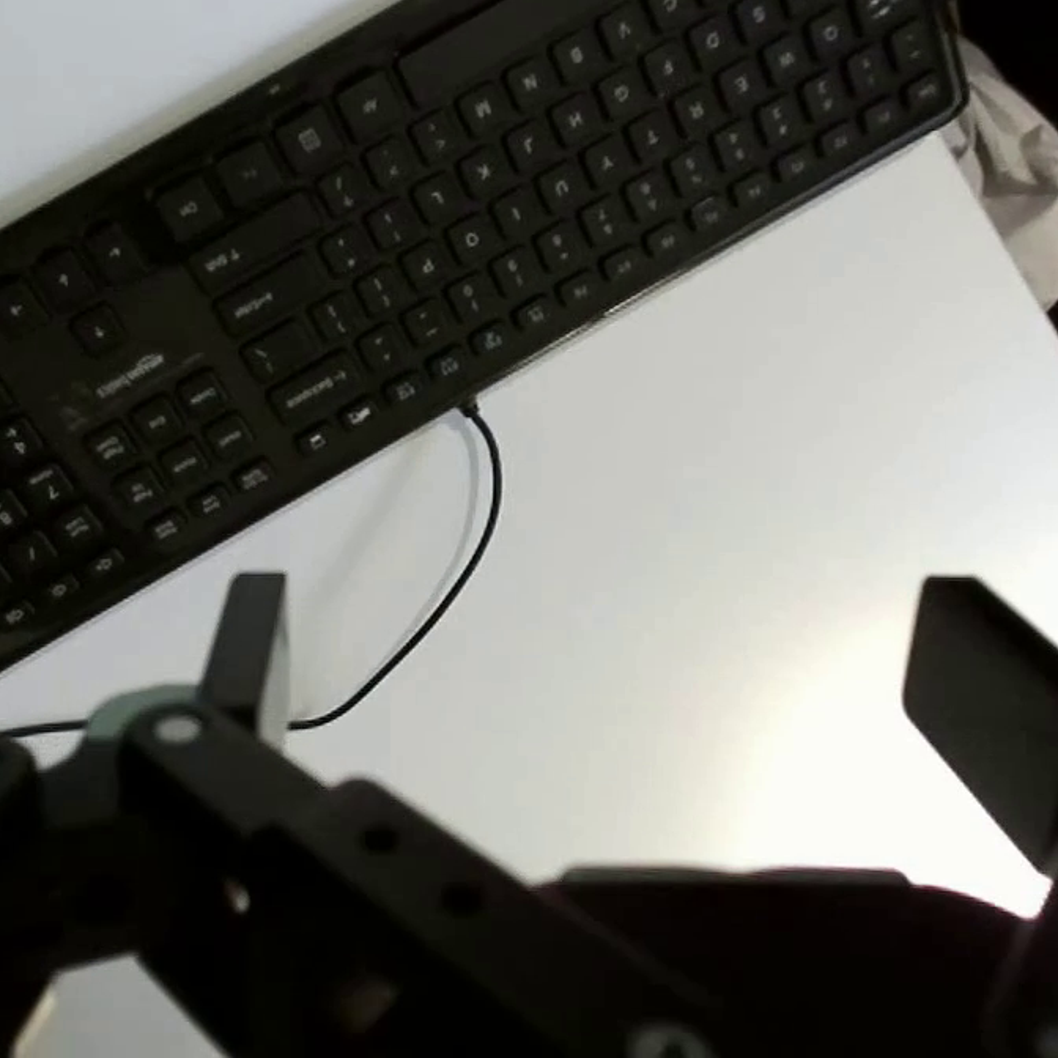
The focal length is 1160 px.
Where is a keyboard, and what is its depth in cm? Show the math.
Pixel: (137, 370)
Edge pixels: (261, 83), (449, 408)
Size in the image = √((449 − 261)² + (408 − 83)²) = 375 px
Physical size ≈ 13.5 cm
Depth = focal length × physical size / size in the image = 1160 × 13.5 / 375 = 41.8 cm
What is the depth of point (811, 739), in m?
0.59
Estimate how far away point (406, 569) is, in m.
0.49
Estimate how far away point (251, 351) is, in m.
0.41
